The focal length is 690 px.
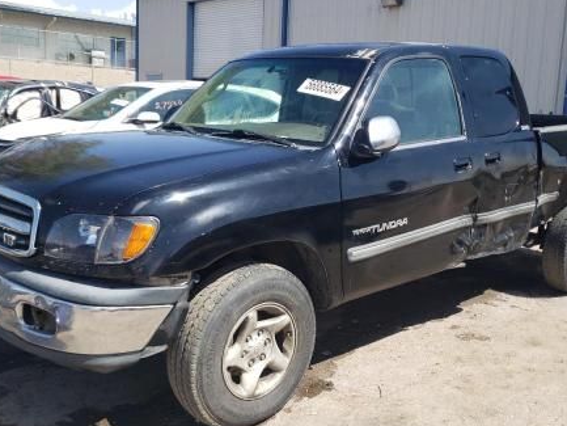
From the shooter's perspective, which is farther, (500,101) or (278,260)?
(500,101)

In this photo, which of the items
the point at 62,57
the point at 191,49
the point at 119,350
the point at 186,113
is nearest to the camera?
the point at 119,350

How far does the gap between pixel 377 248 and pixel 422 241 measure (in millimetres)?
410

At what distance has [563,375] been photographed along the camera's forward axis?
13.4 ft

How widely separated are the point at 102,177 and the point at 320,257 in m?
1.15

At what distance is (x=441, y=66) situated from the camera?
178 inches

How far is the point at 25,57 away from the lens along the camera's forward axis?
35598 millimetres

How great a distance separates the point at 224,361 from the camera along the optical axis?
10.4 ft

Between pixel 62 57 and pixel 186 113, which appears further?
pixel 62 57

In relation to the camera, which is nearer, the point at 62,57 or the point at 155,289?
the point at 155,289

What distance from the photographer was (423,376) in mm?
4026

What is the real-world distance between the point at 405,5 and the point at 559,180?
1079 cm

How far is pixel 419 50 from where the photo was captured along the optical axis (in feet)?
14.4

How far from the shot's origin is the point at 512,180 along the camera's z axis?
478cm

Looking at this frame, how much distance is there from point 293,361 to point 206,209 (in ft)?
3.10

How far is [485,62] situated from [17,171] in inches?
129

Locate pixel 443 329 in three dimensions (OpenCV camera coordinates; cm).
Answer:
(113, 82, 483)

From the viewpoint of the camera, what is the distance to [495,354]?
439 cm

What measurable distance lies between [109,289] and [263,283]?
2.35 ft

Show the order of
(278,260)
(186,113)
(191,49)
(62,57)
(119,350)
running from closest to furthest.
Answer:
1. (119,350)
2. (278,260)
3. (186,113)
4. (191,49)
5. (62,57)

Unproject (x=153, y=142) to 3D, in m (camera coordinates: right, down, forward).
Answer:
(-0.73, -0.40, 3.91)

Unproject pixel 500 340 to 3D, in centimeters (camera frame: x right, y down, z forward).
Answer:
(148, 87, 465)

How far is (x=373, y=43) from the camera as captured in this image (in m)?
4.44
